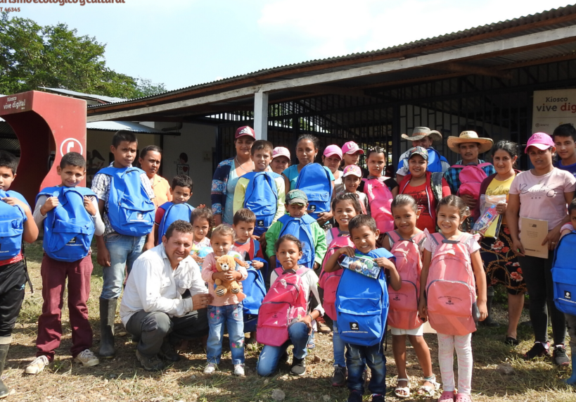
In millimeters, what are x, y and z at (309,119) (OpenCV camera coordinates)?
(452, -1679, 10180)

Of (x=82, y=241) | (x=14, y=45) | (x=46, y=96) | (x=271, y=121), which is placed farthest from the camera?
(x=14, y=45)

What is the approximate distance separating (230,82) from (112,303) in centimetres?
493

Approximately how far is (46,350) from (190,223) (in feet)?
4.69

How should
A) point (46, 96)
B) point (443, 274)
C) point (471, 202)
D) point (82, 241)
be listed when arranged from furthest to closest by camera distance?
point (46, 96) > point (471, 202) > point (82, 241) > point (443, 274)

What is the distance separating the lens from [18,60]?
93.3 ft

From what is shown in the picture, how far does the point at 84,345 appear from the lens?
379 cm

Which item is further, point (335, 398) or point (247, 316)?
point (247, 316)

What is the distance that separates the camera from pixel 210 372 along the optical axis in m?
3.53

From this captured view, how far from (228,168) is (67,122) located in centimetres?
188

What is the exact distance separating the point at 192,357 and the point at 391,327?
66.9 inches

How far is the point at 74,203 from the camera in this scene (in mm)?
3581

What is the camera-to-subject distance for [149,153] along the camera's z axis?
439 cm

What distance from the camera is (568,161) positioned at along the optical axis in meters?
3.91

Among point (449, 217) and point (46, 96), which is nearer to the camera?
point (449, 217)

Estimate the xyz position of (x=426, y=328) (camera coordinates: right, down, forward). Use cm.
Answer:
(111, 102, 388)

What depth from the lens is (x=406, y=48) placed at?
5.79 meters

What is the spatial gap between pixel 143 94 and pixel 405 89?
3712 cm

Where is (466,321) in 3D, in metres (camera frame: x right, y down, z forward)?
(1.07, 0.72, 2.90)

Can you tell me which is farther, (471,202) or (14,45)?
(14,45)

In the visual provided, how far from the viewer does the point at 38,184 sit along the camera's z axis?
7.54m

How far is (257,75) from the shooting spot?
751cm

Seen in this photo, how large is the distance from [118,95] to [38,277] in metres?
26.8
